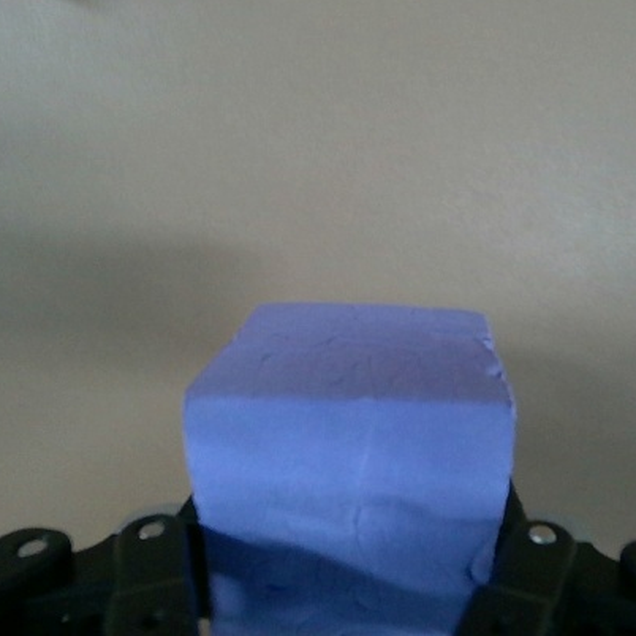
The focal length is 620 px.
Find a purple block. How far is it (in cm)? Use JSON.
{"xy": [350, 429], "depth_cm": 10.7}
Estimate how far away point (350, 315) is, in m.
0.148
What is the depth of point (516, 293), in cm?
32.7
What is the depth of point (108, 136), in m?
0.280
